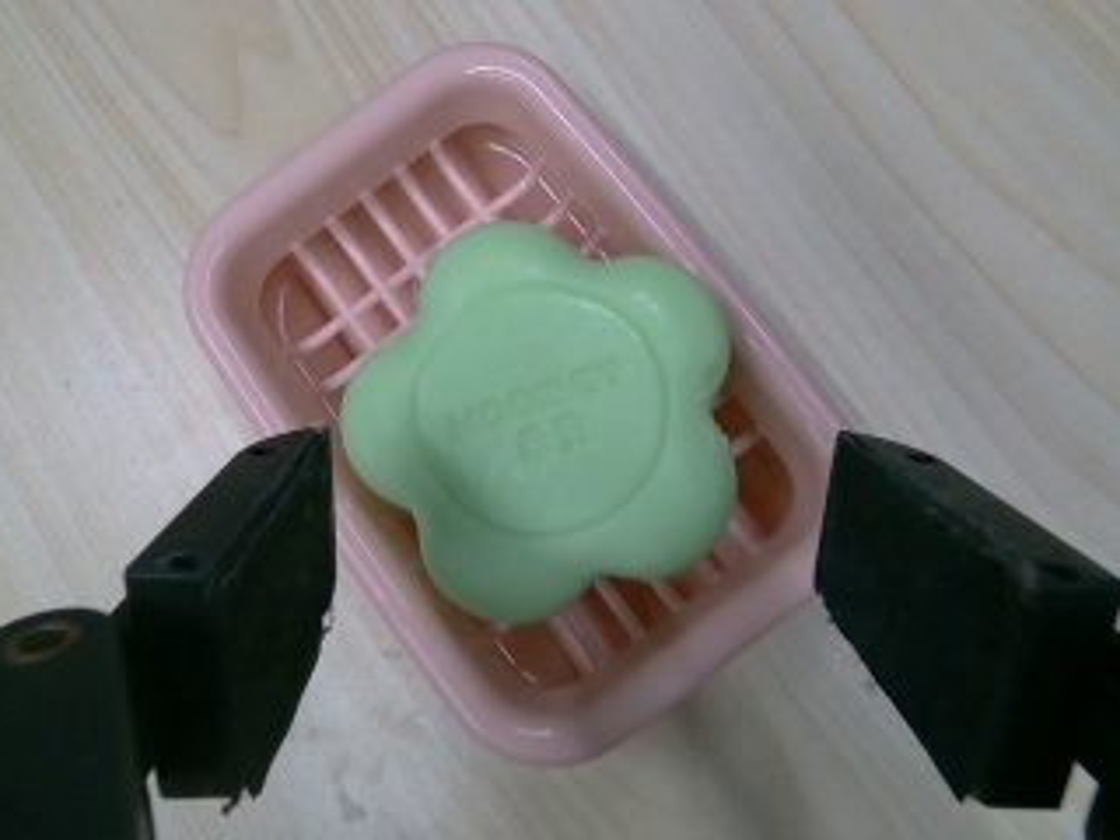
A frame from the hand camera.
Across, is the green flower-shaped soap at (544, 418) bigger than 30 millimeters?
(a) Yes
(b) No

a

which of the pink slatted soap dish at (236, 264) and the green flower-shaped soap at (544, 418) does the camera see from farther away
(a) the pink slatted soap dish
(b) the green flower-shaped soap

a

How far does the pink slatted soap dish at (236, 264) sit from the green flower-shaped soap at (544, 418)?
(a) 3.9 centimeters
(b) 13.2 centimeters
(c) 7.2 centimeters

c

